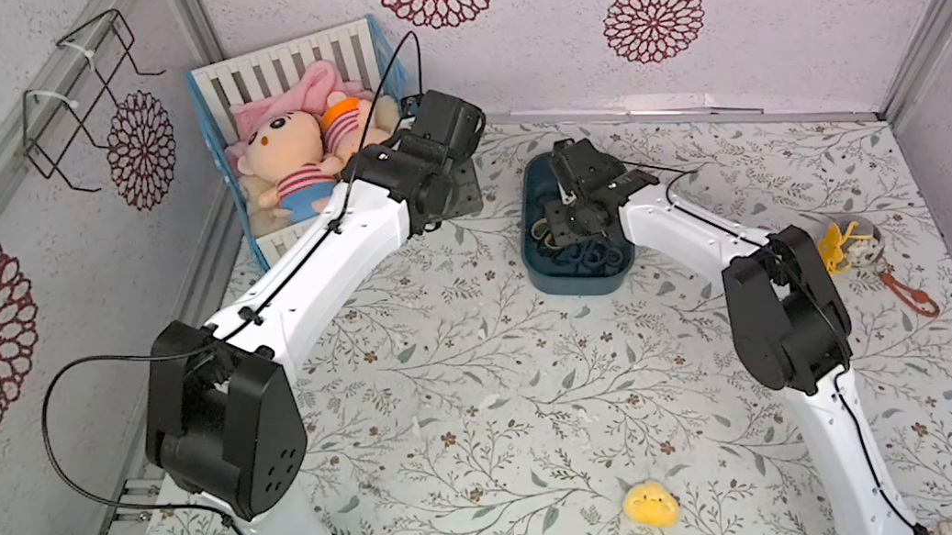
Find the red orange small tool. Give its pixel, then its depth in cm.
(912, 296), 100.9 cm
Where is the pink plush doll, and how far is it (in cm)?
(277, 140), 98.5 cm
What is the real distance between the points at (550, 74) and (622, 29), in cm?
15.4
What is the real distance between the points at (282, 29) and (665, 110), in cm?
69.1
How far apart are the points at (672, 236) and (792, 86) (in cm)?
68.5
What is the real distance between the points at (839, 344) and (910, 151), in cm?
76.7
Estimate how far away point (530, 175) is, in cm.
107.9
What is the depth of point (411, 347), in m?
0.961
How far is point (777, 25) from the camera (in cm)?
116.5
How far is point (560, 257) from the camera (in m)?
1.044
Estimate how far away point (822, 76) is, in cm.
124.4
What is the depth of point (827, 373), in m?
0.631
